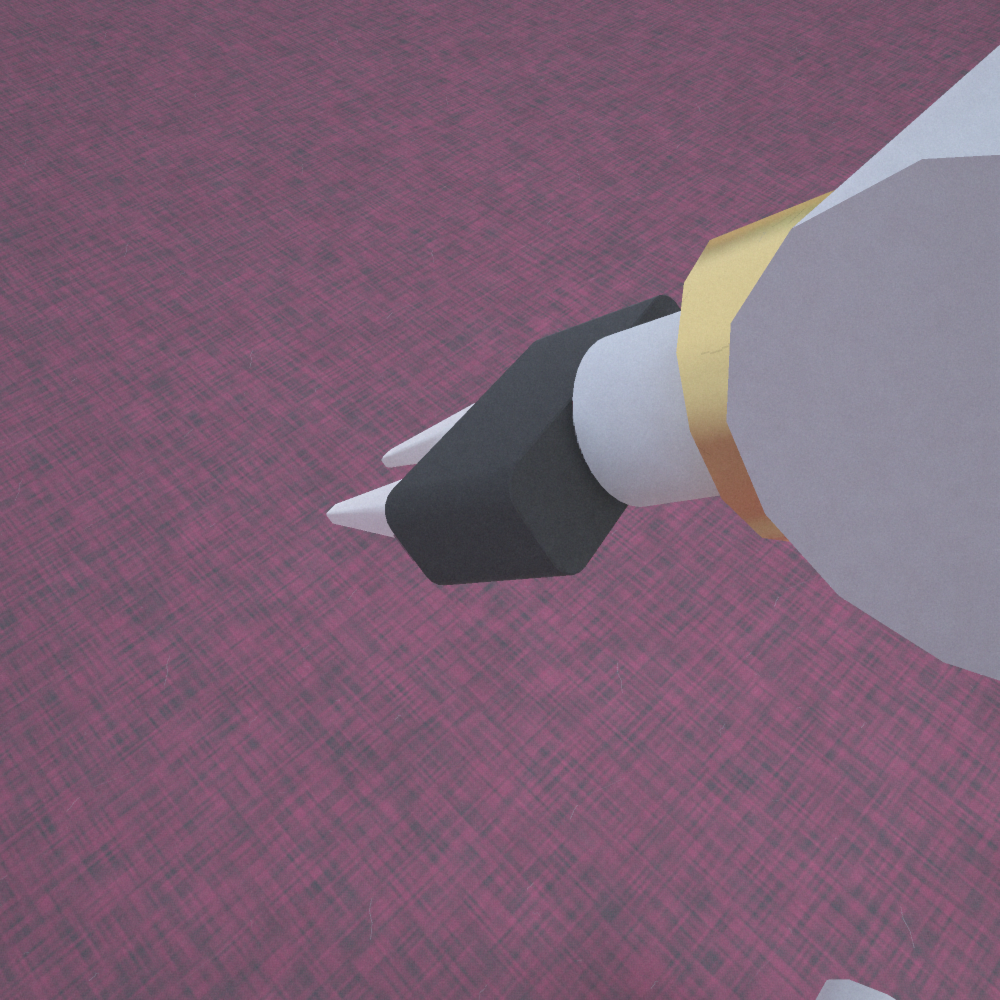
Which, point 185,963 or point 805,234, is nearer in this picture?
point 805,234

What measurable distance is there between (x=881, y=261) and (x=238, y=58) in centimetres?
141.3

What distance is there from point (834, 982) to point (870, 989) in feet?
0.082

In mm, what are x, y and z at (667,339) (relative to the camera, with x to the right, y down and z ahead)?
(40, -38, 207)

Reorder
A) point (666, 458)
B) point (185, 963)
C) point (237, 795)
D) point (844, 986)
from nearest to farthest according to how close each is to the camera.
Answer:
point (666, 458)
point (844, 986)
point (185, 963)
point (237, 795)

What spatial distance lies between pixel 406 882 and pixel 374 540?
0.289 metres

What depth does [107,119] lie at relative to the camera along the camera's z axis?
1197 millimetres

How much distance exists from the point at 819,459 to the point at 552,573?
0.272 ft

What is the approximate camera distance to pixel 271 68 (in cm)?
129.3

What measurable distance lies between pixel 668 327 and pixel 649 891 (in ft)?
1.626

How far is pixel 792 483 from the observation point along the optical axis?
164mm

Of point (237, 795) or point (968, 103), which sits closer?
point (968, 103)

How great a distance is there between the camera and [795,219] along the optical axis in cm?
17.7

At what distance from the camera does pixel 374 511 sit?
28.4 cm

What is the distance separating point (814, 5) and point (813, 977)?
147.8 centimetres

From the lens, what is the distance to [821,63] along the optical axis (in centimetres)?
133.1

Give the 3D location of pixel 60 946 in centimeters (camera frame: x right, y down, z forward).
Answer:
(-28.5, 29.0, 56.7)

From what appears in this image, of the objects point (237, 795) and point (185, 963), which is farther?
point (237, 795)

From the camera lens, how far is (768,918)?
0.584m

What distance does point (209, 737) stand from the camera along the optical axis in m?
0.656

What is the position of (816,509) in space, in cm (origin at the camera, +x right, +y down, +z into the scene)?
(6.0, 0.2, 16.4)

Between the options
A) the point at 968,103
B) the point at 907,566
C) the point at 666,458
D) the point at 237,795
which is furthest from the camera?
the point at 237,795

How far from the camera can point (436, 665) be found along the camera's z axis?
0.695m
